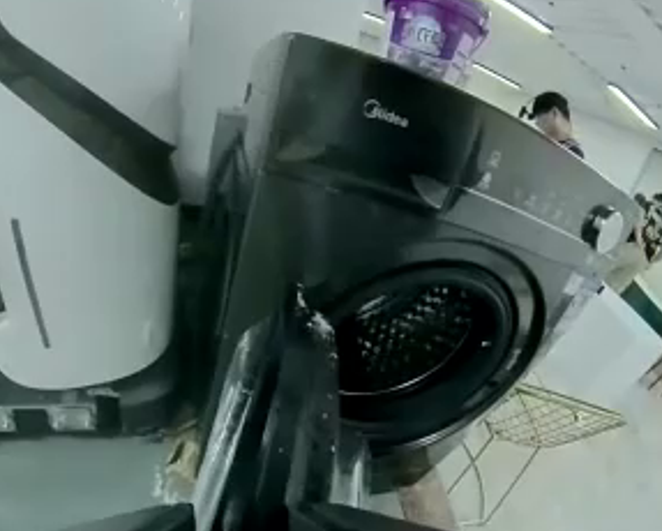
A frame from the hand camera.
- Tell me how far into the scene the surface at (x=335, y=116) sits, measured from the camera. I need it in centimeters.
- The camera is 33.5 centimeters from the surface at (x=335, y=116).
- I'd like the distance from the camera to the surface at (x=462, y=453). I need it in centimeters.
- Maybe 128.4 centimeters.
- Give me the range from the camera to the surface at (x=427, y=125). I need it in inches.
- I'd estimate 14.0 inches.
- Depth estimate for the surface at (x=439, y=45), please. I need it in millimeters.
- I'd estimate 513 millimeters.
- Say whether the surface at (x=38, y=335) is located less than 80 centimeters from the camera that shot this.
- yes
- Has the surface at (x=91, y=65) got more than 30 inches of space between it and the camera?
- no
